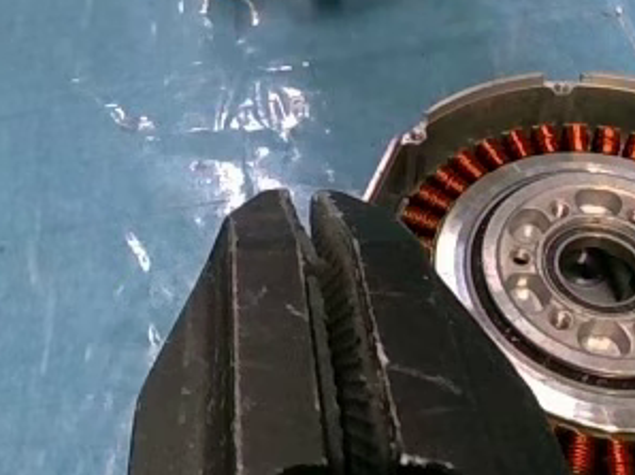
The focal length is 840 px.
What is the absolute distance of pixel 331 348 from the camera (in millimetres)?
76

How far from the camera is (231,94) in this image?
0.24 m

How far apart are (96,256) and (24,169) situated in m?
0.04

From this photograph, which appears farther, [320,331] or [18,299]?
[18,299]

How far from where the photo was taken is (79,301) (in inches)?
8.05

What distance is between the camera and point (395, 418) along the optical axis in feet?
0.21

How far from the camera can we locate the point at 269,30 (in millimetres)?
252

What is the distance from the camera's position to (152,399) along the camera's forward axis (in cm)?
7.0

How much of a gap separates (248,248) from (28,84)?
18.7cm

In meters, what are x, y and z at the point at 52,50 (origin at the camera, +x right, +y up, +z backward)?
(-0.083, 0.059, -0.253)

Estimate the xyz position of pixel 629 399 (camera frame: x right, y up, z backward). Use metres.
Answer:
(0.052, -0.027, -0.152)

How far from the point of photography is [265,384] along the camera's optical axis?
0.07 meters

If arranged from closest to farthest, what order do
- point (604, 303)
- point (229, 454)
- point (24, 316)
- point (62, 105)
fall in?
1. point (229, 454)
2. point (604, 303)
3. point (24, 316)
4. point (62, 105)

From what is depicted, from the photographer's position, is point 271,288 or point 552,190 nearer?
point 271,288

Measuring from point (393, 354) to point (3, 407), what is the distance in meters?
0.15

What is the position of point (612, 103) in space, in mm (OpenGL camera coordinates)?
(63, 29, -186)

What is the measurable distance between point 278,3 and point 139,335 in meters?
0.12

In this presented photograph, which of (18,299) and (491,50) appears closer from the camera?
(18,299)

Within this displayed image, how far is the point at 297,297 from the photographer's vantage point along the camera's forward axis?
0.249ft

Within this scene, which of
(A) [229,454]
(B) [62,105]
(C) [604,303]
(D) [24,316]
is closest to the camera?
(A) [229,454]

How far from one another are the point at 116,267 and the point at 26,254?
0.03 m

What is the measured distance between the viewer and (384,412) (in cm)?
6.5
